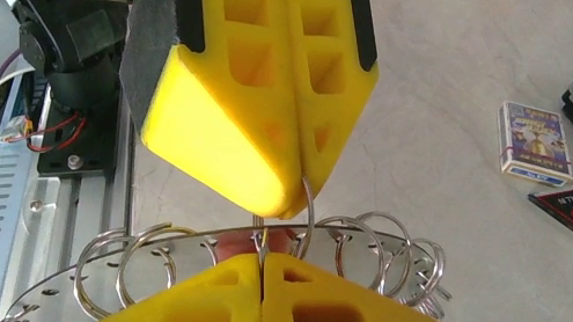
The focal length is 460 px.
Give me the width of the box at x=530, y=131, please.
2.6 inches, roughly.

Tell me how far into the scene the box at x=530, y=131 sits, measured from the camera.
18.4 inches, roughly.

